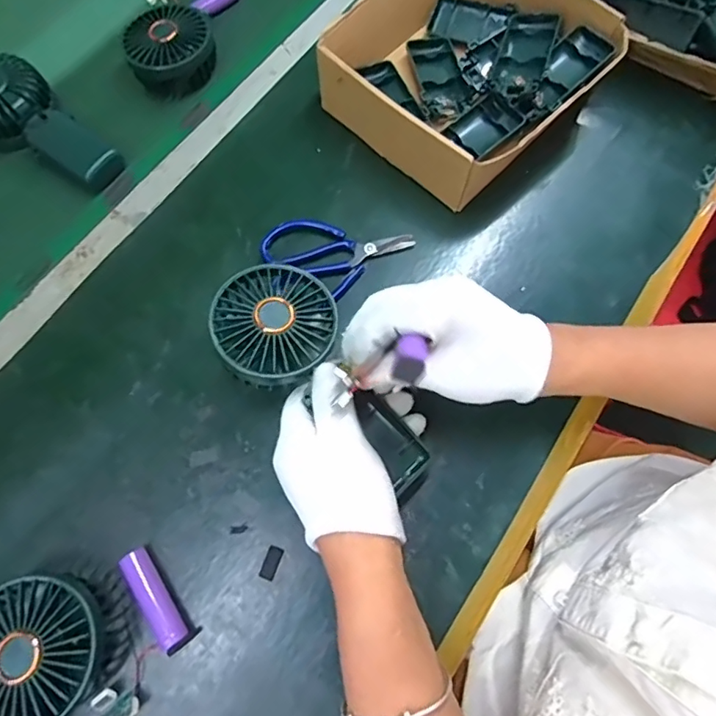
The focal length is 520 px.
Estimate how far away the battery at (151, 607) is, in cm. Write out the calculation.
Edges: (129, 553), (180, 647)
Physical size ~ 7.3 cm
Size in pixels = sqrt((180 - 129)**2 + (647 - 553)**2) = 107 px
Depth = focal length * physical size / size in pixels = 520 * 7.3 / 107 = 35.5 cm
